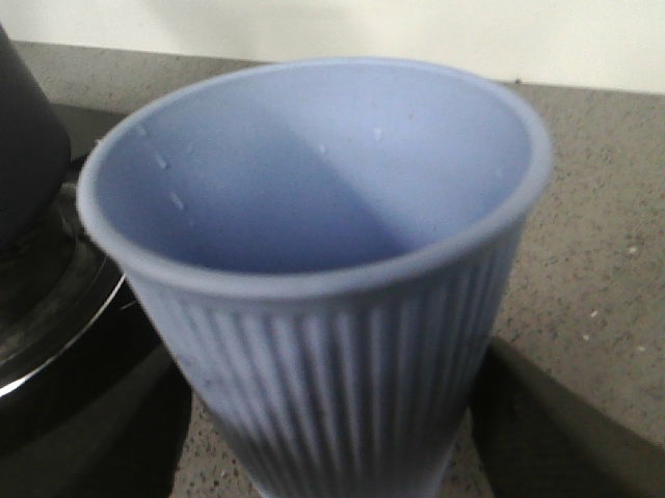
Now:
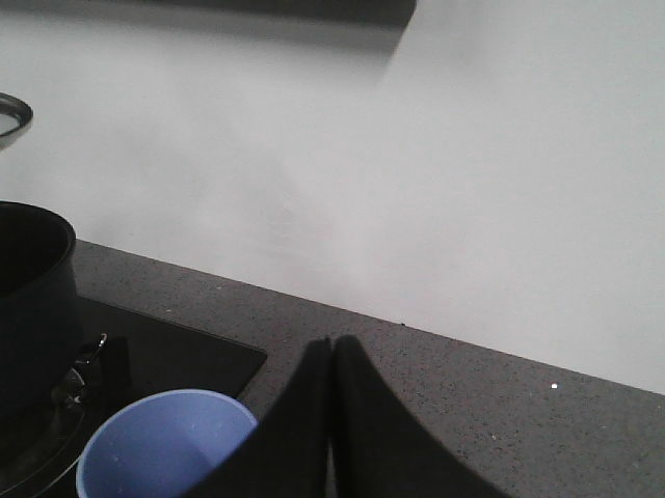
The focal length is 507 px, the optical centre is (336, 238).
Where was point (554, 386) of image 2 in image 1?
out of view
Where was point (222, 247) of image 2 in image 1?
[254, 18]
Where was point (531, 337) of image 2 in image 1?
out of view
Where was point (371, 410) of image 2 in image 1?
on the gripper
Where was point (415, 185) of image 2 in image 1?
out of view
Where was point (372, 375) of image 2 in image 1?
on the gripper
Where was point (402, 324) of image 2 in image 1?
[517, 80]
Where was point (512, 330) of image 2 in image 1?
out of view
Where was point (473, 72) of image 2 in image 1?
out of view
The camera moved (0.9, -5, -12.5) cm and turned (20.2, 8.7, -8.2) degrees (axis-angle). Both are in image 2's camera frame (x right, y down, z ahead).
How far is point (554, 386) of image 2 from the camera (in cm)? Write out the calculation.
In image 1: out of view, so can't triangulate
Depth by eye ≈ 45.7 cm
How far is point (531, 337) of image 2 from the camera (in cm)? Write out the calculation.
In image 1: out of view, so can't triangulate
Depth by eye ≈ 48.4 cm
